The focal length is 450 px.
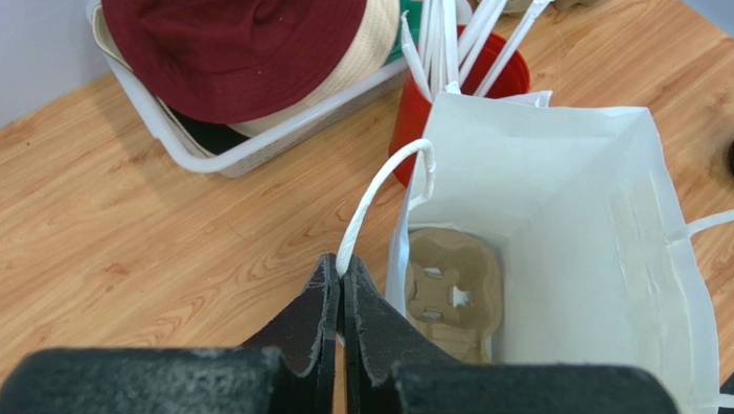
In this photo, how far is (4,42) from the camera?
0.443 meters

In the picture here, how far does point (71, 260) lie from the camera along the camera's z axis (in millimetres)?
457

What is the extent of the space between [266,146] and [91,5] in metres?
0.241

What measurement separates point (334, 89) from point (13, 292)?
386 millimetres

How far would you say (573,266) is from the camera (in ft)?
1.039

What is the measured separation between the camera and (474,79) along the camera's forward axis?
1.471 feet

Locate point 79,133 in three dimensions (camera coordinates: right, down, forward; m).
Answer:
(-0.339, -0.087, 0.514)

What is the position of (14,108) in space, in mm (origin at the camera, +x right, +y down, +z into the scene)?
(-411, -115, 502)

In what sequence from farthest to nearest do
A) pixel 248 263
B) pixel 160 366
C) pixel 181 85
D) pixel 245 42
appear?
pixel 248 263, pixel 181 85, pixel 245 42, pixel 160 366

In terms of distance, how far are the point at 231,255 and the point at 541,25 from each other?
50.8 centimetres

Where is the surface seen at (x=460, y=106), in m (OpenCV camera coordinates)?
(0.053, -0.058, 0.261)

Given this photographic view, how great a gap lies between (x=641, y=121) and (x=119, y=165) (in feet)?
1.640

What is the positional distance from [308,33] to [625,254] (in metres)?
0.306

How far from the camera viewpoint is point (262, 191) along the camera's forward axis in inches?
19.76

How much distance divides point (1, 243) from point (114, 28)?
26.5 centimetres

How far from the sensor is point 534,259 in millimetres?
365

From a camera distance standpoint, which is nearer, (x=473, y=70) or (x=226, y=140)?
(x=473, y=70)

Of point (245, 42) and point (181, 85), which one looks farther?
point (181, 85)

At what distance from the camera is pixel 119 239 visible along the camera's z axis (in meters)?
0.469

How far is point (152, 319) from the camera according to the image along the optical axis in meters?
0.440

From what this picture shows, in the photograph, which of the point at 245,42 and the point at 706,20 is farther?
the point at 706,20

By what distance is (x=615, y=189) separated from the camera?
274 mm

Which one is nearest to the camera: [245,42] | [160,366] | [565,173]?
[160,366]
